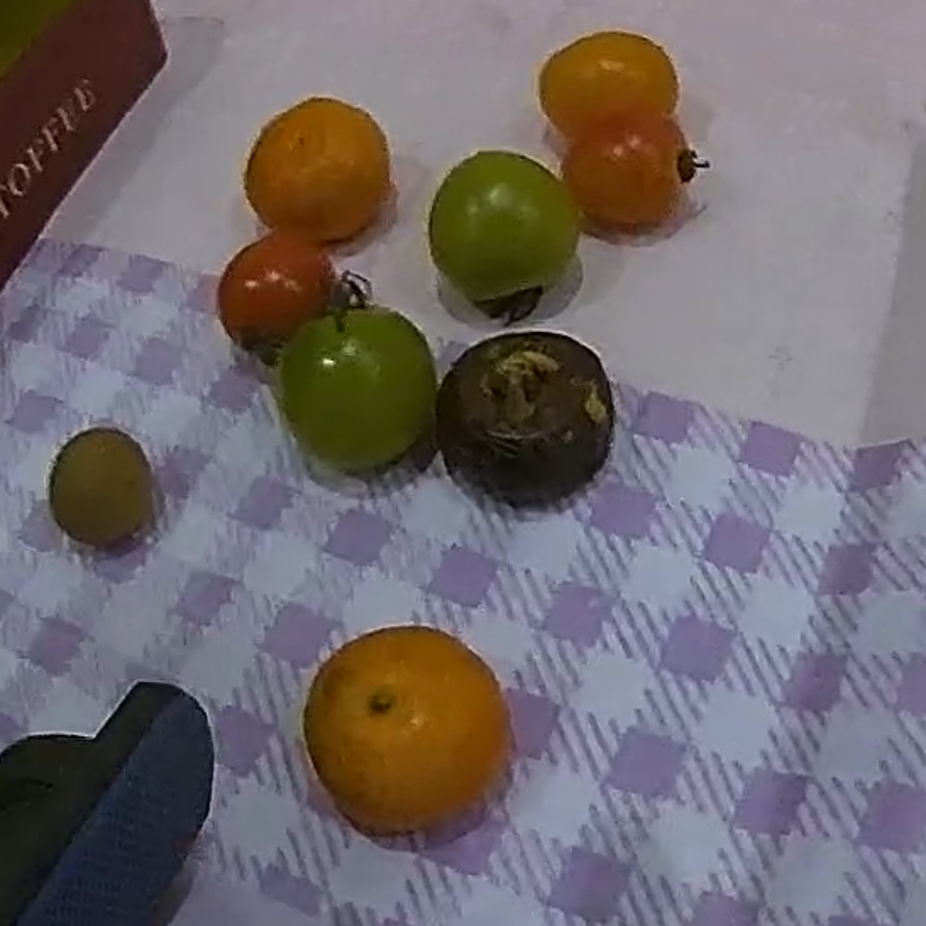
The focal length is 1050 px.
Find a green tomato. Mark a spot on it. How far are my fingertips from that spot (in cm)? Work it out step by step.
Where the fingertips would meet: at (616, 685), depth ≈ 12.9 cm
Green tomato: at (354, 385), depth ≈ 21.5 cm
Ahead = object depth - fingertip depth = 21.5 - 12.9 = 8.6 cm
Right of the fingertips ≈ -5.4 cm
Down from the fingertips ≈ -3.9 cm
Distance = sqrt(ahead^2 + right^2 + down^2) = sqrt(8.6^2 + (-5.4)^2 + (-3.9)^2) = 10.9 cm
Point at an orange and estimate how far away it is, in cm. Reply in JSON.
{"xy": [402, 713], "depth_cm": 17.1}
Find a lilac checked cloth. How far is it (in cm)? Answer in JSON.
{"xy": [749, 859], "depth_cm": 18.0}
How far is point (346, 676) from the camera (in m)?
0.177
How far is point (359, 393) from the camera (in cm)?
21.5
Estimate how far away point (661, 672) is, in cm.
20.3
